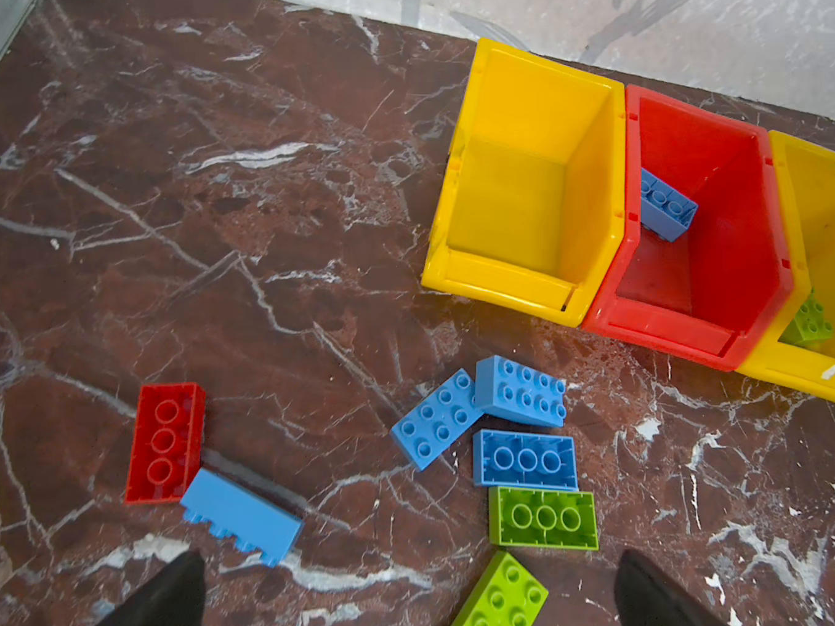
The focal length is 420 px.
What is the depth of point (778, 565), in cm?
29.2
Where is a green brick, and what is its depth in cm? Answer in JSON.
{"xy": [494, 621], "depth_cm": 23.8}
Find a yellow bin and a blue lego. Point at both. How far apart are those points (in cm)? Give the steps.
Yellow bin: at (528, 231), depth ~ 35.7 cm
Blue lego: at (215, 503), depth ~ 22.7 cm
Difference across the image ~ 27.0 cm
Depth difference = 35.7 - 22.7 = 13.0 cm
Total distance = sqrt(difference across the image**2 + depth difference**2) = sqrt(27.0**2 + 13.0**2) = 30.0 cm
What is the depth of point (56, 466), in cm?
25.0
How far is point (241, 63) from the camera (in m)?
0.380
